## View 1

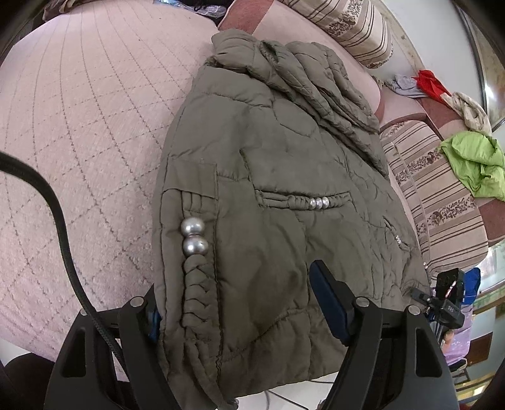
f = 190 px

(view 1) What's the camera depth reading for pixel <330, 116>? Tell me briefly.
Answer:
Depth: 29.8 centimetres.
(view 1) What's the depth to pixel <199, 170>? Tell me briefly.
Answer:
Roughly 11.7 centimetres from the viewpoint.
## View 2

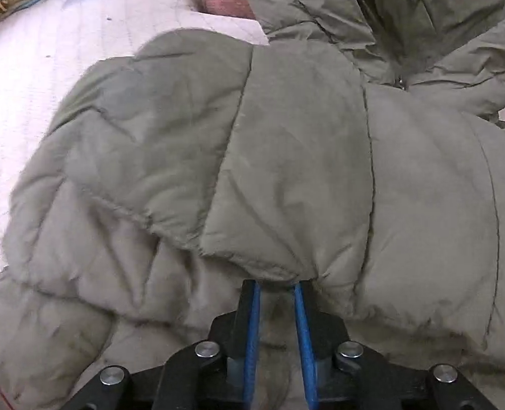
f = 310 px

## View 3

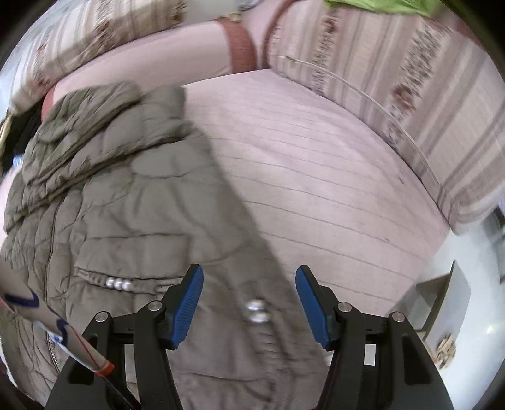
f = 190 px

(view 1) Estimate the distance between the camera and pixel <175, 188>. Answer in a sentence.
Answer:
It's about 10.2 centimetres away.
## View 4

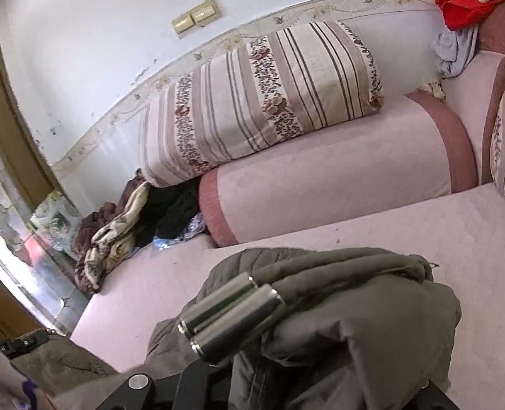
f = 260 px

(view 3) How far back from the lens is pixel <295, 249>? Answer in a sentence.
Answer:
Its depth is about 20.5 centimetres.
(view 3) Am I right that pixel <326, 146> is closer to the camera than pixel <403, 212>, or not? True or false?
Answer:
False
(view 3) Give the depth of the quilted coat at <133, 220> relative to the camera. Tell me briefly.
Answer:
18.5 centimetres or so.
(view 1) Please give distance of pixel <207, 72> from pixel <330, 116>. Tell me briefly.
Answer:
About 22.4 centimetres, straight-line.
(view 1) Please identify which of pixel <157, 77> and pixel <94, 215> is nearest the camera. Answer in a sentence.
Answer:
Pixel <94, 215> is closer to the camera.
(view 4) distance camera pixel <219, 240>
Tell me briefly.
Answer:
Close to 78.5 centimetres.
